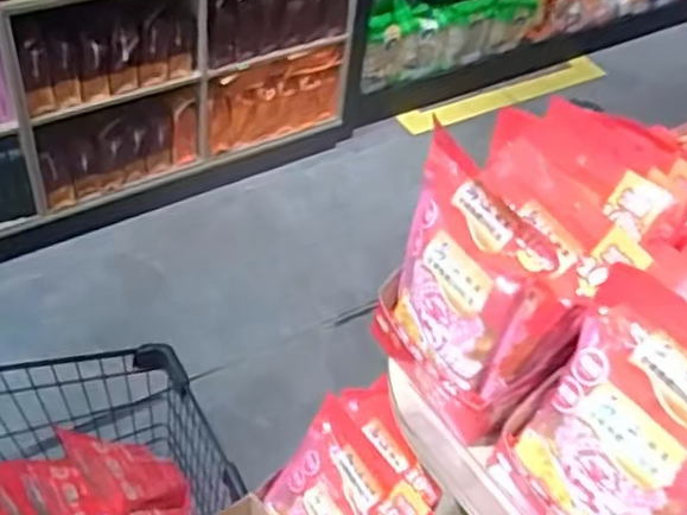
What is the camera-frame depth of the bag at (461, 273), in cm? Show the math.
Opposite edges: (436, 125), (473, 445)
Real size across the view ≈ 27.3 cm
Size in pixels = √((473 - 436)² + (445 - 125)²) = 322 px
Focal length ≈ 790 px
Distance = focal length · real size / size in pixels = 790 · 27.3 / 322 = 67.0 cm
